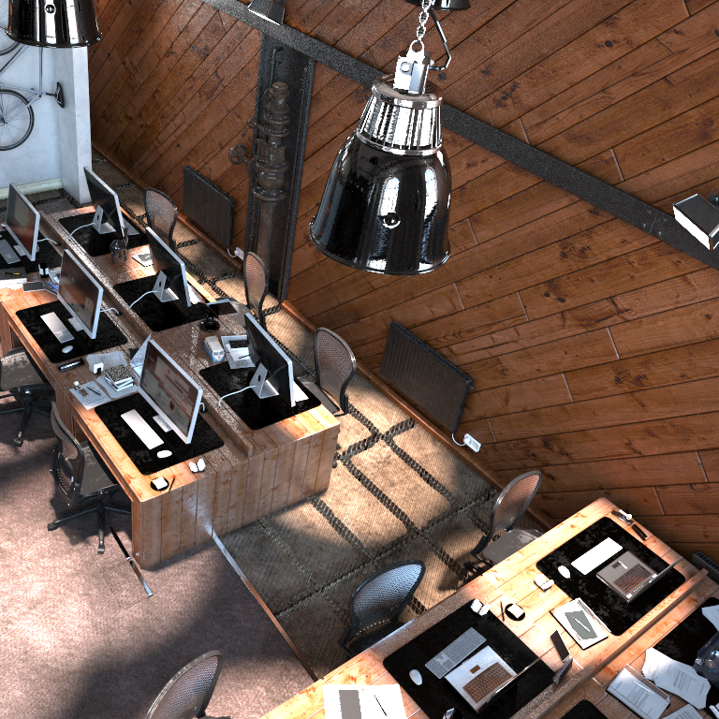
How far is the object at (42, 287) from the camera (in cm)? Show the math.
Edge pixels: (22, 285), (58, 288)
Actual size: about 32.3 cm
Size in pixels = sqrt((58 - 22)^2 + (288 - 285)^2) = 36 px
Focal length: about 830 px
Depth = focal length * actual size / size in pixels = 830 * 32.3 / 36 = 744.7 cm
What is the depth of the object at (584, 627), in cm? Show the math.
Edge pixels: (563, 604), (598, 642)
Actual size: about 32.4 cm
Size in pixels = sqrt((598 - 563)^2 + (642 - 604)^2) = 52 px
Depth = focal length * actual size / size in pixels = 830 * 32.4 / 52 = 517.2 cm
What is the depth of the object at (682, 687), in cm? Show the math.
Edge pixels: (658, 666), (707, 694)
Actual size: about 34.3 cm
Size in pixels = sqrt((707 - 658)^2 + (694 - 666)^2) = 56 px
Depth = focal length * actual size / size in pixels = 830 * 34.3 / 56 = 508.4 cm
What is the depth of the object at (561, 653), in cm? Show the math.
Edge pixels: (554, 631), (557, 685)
Actual size: about 32.6 cm
Size in pixels = sqrt((557 - 554)^2 + (685 - 631)^2) = 54 px
Depth = focal length * actual size / size in pixels = 830 * 32.6 / 54 = 501.1 cm
